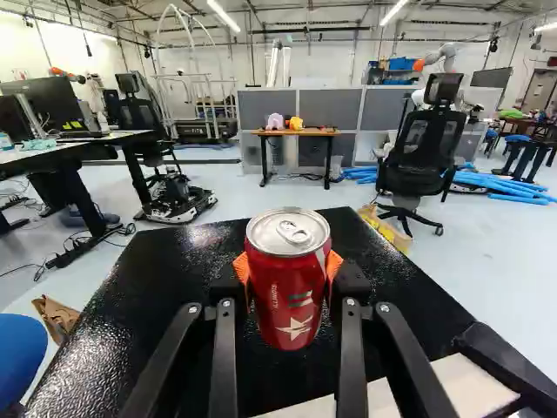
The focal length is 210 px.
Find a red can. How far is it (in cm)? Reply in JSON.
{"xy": [287, 239], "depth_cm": 12.8}
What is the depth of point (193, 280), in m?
0.297
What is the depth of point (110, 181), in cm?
321.6
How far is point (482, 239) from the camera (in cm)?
175.9
